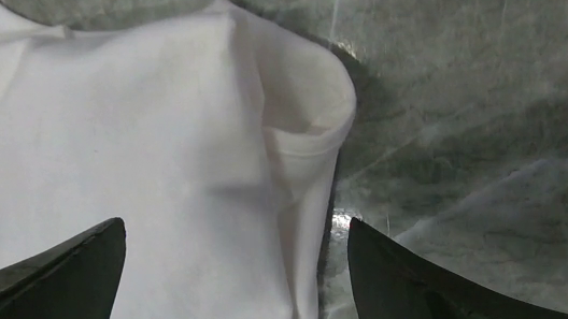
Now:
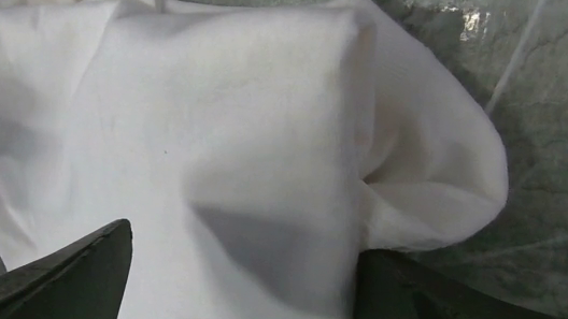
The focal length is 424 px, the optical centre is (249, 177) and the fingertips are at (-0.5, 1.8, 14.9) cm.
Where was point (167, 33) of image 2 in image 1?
[84, 49]
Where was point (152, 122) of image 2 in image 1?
[76, 126]
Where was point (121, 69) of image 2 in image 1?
[42, 87]
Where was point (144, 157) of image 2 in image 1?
[73, 160]
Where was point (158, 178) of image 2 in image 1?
[88, 175]
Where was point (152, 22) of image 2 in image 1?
[66, 45]
